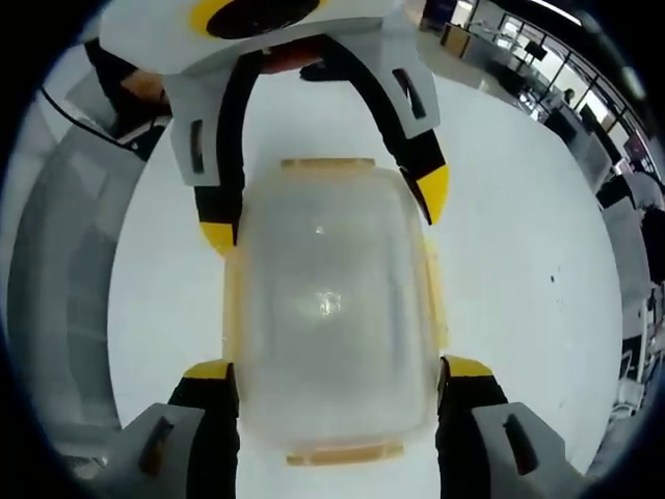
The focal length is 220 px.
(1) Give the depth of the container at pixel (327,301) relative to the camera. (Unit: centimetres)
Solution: Around 13.8 centimetres.
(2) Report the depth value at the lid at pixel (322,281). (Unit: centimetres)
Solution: I'd say 14.2 centimetres.
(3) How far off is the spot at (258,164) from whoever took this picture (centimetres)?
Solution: Close to 22.2 centimetres.
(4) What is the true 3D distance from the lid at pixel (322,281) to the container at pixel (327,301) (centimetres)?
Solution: It's about 1.4 centimetres.
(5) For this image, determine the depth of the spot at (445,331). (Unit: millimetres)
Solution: Approximately 173 millimetres.
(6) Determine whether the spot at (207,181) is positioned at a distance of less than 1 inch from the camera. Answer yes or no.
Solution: no
